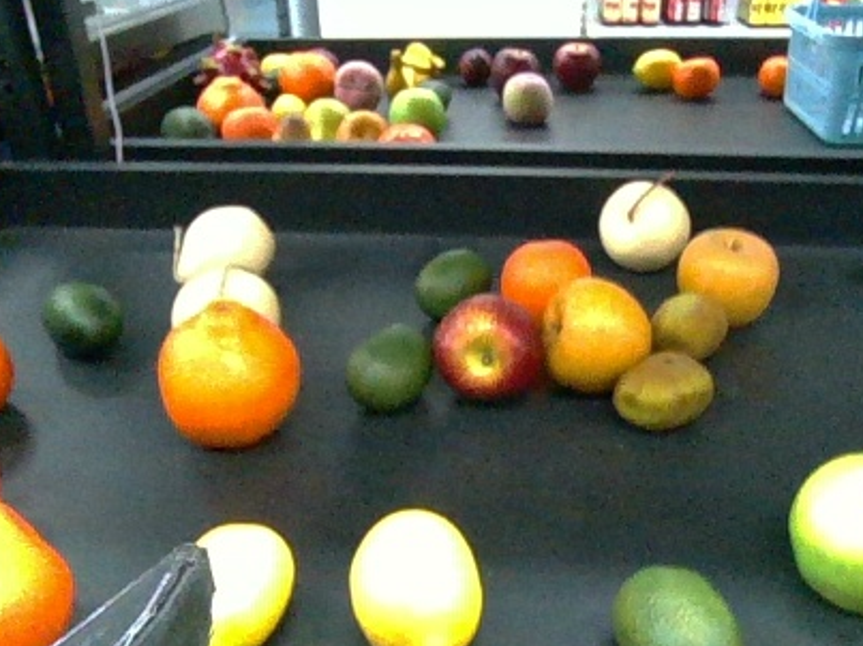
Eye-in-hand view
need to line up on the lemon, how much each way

Left 41 millimeters, down 231 millimeters.

